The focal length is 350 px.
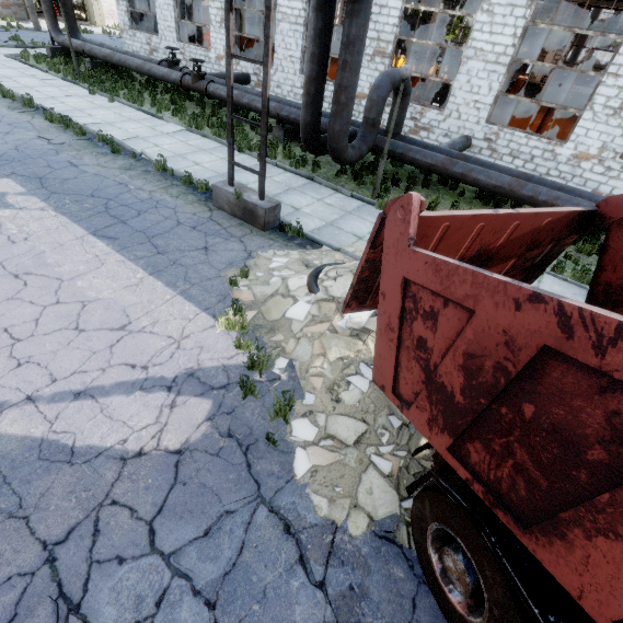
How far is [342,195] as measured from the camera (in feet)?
34.7

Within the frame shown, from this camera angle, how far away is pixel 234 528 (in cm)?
364

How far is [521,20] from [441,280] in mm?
14117

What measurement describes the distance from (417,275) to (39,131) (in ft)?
45.3

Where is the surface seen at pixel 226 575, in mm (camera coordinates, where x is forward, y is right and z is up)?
(3381, -799, -2468)

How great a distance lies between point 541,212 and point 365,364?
2.74 metres

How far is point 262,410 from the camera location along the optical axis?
467cm

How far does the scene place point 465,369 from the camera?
234 centimetres

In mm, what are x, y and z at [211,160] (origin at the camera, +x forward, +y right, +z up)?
(11316, -3251, 4958)

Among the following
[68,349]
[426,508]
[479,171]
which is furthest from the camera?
[479,171]

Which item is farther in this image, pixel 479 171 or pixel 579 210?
pixel 479 171

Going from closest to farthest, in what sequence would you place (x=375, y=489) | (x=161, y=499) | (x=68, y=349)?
(x=161, y=499), (x=375, y=489), (x=68, y=349)

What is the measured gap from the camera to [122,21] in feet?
70.8

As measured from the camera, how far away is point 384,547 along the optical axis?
371cm

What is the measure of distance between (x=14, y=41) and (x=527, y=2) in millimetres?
30093

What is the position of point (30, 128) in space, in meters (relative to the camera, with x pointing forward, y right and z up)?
(11.31, -9.17, 5.98)

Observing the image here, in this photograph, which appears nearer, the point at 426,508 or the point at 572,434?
the point at 572,434

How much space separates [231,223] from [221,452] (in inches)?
224

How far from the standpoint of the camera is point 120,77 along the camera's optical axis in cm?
1777

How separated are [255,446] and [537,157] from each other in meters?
14.3

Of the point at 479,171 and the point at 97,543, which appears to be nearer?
the point at 97,543

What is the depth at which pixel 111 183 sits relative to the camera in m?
9.13

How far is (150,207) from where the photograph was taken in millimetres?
8442
